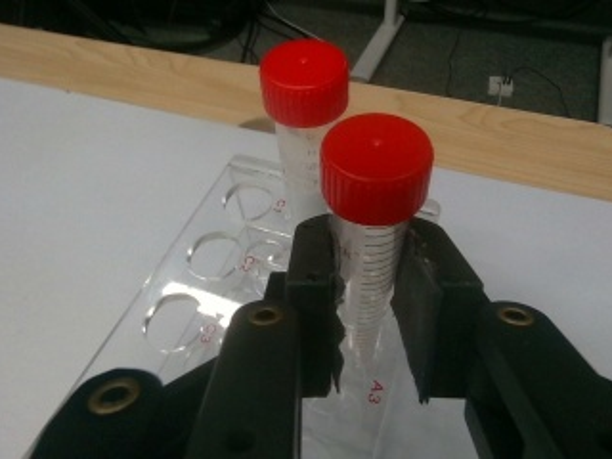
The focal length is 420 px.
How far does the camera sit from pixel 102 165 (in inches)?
10.53

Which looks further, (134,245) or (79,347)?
(134,245)

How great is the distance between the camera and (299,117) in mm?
95

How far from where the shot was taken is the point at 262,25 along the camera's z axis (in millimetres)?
1609

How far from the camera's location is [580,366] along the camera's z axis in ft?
0.183

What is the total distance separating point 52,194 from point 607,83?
147.9 cm

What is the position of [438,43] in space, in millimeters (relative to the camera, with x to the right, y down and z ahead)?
(471, -660, 1444)

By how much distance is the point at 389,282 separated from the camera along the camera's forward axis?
0.090 m

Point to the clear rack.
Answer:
(209, 278)

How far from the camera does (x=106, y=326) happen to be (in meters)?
0.199

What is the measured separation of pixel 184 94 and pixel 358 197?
0.313 metres

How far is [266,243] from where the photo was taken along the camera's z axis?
0.129 metres

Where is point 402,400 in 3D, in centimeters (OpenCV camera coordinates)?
(3.9, 6.9, 16.5)

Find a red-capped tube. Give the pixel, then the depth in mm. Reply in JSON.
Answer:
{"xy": [375, 167], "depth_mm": 64}

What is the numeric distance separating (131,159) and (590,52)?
1.612 meters

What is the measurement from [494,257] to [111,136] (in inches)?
9.86

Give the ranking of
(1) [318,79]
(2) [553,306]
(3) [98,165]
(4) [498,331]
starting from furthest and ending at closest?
1. (3) [98,165]
2. (2) [553,306]
3. (1) [318,79]
4. (4) [498,331]

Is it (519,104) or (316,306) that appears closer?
(316,306)

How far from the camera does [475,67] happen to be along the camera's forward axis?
133.9 centimetres
